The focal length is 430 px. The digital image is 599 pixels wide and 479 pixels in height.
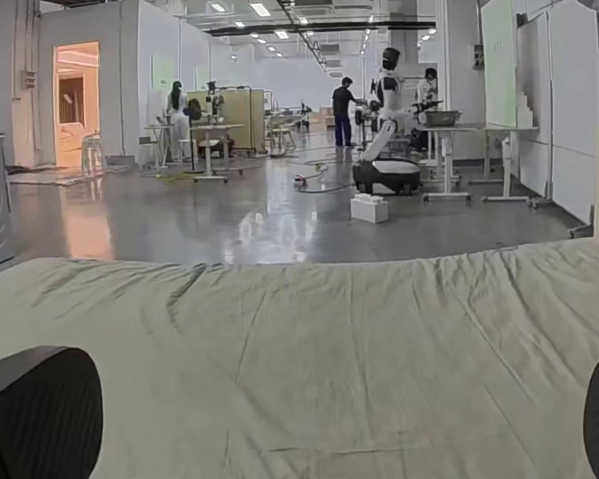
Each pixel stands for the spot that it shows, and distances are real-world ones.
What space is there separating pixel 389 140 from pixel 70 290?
3753 mm

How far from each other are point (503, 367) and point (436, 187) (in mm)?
3895

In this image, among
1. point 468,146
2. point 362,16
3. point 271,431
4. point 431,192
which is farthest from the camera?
point 362,16

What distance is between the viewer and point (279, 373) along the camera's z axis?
2.520ft

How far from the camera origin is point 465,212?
350.9 centimetres

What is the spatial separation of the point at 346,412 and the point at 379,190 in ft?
12.62

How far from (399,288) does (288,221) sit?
266.0 cm

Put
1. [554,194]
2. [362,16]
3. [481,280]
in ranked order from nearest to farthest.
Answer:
[481,280] < [554,194] < [362,16]

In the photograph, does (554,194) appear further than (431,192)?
No

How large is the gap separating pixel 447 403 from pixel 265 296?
21.85 inches

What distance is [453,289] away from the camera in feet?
3.43

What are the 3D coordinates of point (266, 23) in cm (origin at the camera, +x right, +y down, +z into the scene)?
(-63.0, -368.7, 680.0)

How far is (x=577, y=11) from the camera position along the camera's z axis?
2.37 metres

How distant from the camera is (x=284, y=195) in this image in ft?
15.48

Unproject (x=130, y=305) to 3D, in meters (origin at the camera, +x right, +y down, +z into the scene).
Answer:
(-0.414, 0.175, 1.030)

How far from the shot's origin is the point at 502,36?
12.225 feet

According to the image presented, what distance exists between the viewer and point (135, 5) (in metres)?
5.97

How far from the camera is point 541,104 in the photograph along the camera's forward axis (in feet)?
11.06

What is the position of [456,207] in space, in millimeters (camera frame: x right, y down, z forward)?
(1394, -253, 3686)

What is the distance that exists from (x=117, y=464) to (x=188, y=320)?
17.72 inches

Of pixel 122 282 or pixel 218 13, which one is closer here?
pixel 122 282

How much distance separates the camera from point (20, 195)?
4.82m

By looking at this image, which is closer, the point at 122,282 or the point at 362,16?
the point at 122,282
